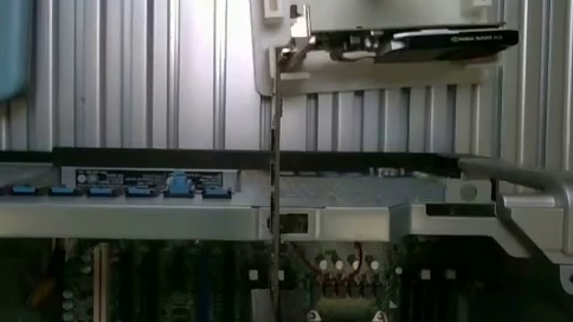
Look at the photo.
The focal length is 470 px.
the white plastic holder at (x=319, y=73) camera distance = 15.3 inches
